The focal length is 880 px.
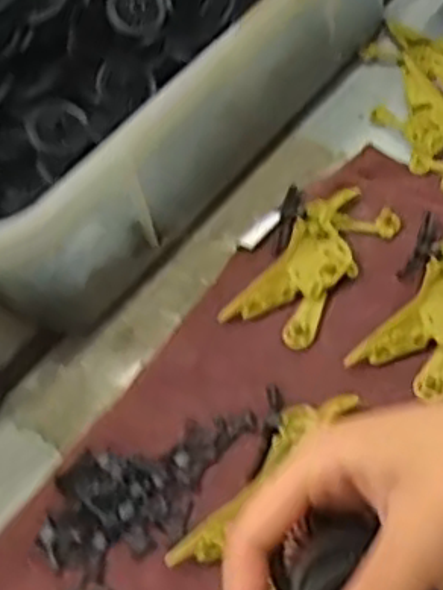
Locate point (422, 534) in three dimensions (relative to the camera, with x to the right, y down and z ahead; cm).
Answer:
(6.1, 7.3, 26.3)

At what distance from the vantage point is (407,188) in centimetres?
49.1

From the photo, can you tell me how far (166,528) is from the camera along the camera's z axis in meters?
0.406

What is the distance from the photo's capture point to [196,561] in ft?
1.281

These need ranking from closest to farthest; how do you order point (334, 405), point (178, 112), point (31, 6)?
point (334, 405)
point (178, 112)
point (31, 6)

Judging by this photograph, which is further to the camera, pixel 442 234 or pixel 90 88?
pixel 90 88

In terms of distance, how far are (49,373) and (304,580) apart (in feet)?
0.780

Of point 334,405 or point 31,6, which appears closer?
point 334,405

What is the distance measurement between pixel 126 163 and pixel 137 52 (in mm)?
135

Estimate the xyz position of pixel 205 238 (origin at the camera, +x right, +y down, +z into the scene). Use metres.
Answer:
(-0.009, -0.033, 0.520)

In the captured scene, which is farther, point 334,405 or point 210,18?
point 210,18

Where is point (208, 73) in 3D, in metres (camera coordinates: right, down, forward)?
(-0.006, -0.116, 0.459)

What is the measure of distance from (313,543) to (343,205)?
0.242 m

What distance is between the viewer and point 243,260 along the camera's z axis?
1.614 ft

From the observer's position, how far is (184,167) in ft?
1.672

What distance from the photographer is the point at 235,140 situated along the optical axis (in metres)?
0.525

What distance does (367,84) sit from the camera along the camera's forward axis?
56.8 centimetres

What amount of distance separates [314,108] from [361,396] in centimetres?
22.1

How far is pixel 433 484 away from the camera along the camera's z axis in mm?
267

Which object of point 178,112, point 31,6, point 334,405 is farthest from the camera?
point 31,6

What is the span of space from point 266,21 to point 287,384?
0.195 meters

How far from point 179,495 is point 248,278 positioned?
0.419ft

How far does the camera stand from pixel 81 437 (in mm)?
455
